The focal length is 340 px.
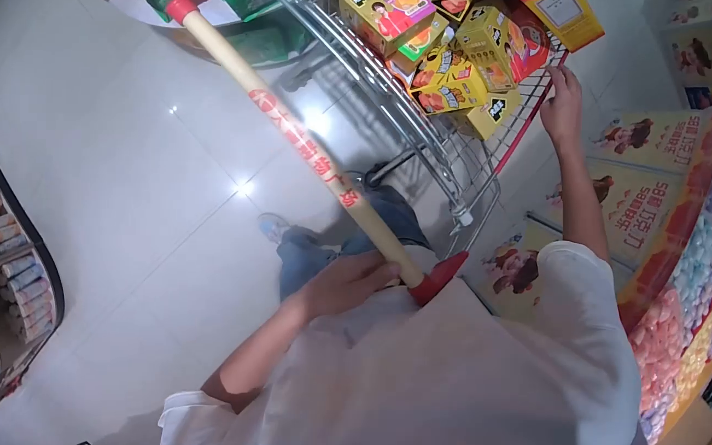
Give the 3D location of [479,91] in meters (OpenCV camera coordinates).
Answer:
(0.240, -0.234, 0.563)

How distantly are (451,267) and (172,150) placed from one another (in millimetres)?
1260

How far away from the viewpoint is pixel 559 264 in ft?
1.066

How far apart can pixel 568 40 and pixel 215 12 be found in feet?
2.468

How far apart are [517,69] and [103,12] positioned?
152.1 cm

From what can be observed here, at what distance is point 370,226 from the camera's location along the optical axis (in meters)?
0.405

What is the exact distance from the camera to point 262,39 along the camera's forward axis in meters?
0.911

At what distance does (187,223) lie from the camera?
1376 mm

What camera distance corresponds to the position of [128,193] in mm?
1263

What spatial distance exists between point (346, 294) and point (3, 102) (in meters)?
1.994

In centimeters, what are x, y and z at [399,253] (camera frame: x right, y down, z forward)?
(5.5, 3.9, 42.1)

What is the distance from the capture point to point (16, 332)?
3.310 ft

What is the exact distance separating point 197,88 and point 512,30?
116.4cm

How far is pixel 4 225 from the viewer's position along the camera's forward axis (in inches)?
39.59

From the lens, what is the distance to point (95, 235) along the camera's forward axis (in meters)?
1.273

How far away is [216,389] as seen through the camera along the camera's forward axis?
1.151ft

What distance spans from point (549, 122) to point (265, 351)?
521mm

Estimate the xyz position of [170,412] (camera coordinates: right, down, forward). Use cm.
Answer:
(-18.0, 20.6, 27.2)
